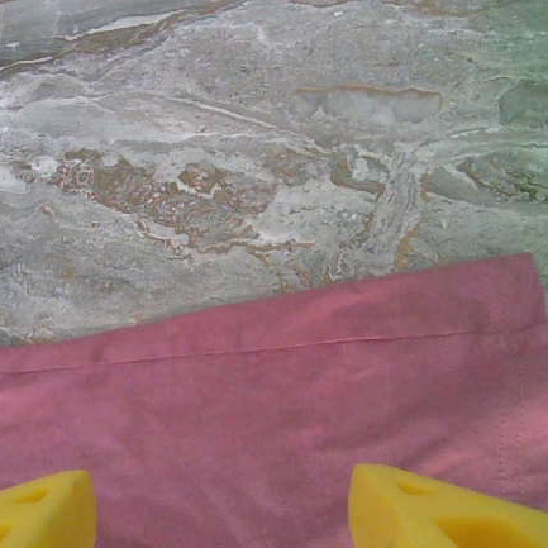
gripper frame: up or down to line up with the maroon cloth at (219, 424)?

down

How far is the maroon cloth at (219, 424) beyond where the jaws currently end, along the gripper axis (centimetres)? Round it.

~11 cm

